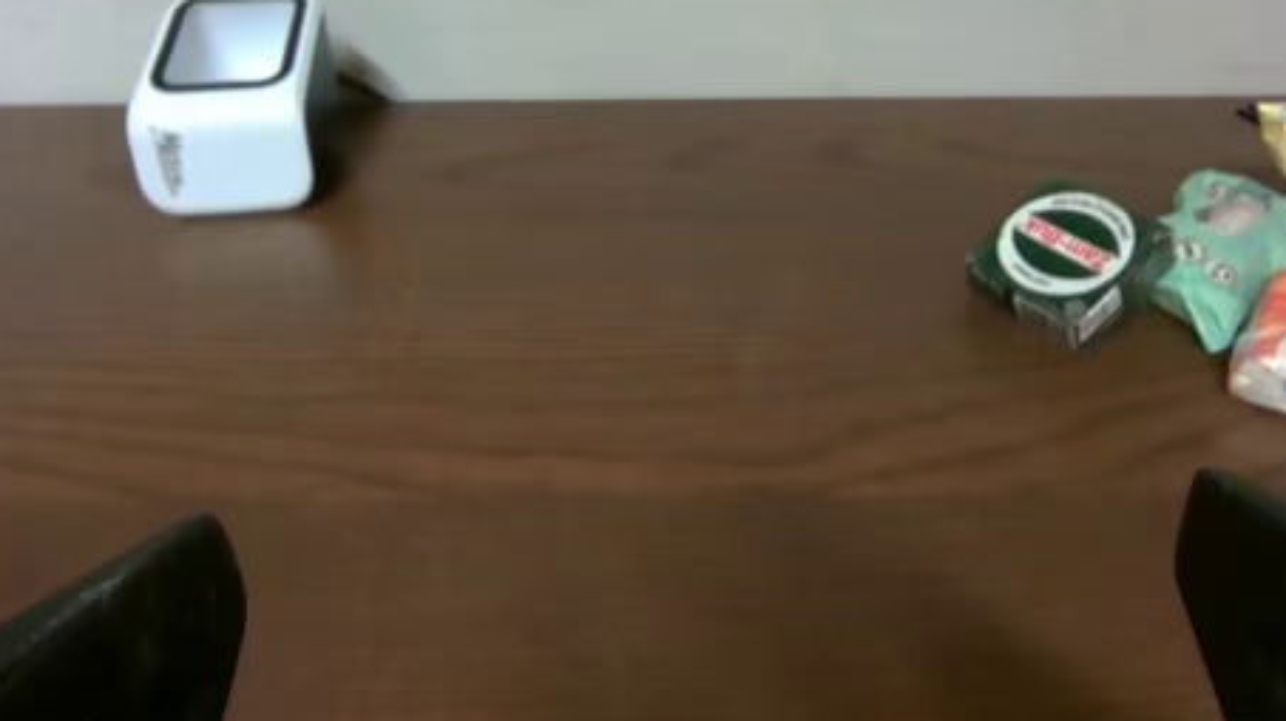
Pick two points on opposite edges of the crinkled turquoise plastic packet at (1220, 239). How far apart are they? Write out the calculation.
True span ≈ 5.7 cm
Edges: (1176, 195), (1264, 284)
Span in pixels = √((1264 - 1176)² + (284 - 195)²) = 125 px
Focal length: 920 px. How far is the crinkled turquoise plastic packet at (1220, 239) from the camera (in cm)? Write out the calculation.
Depth = focal length · true span / span in pixels = 920 · 5.7 / 125 = 42.0 cm
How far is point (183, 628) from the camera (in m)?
0.080
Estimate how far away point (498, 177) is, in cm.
51.7
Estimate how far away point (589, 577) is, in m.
0.291
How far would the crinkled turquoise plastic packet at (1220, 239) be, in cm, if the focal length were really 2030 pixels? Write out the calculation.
Depth = focal length · true span / span in pixels = 2030 · 5.7 / 125 = 92.6 cm
